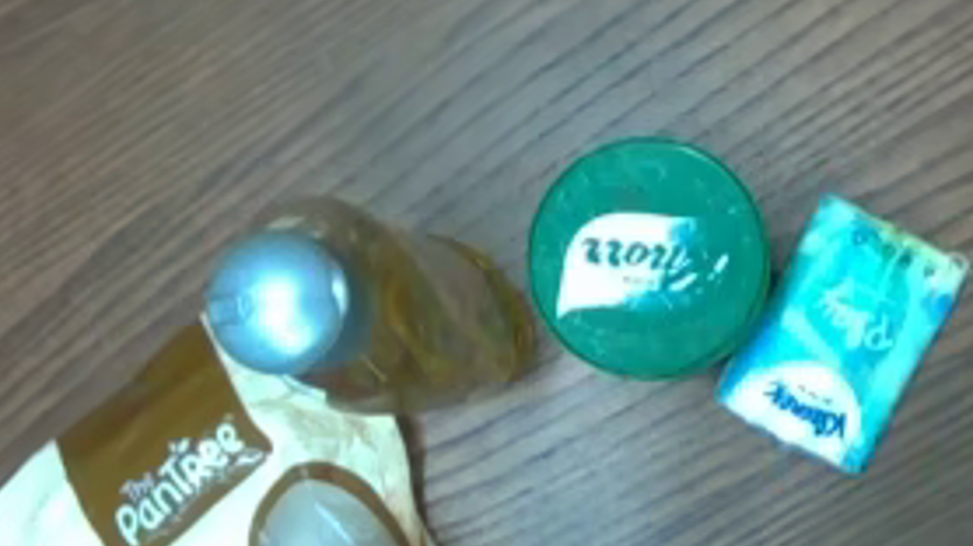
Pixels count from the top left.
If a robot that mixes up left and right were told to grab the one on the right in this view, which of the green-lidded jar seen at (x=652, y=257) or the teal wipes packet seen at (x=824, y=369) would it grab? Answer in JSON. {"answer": "the green-lidded jar"}
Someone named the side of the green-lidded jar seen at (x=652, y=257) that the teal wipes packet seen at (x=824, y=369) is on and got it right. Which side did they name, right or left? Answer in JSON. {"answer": "right"}
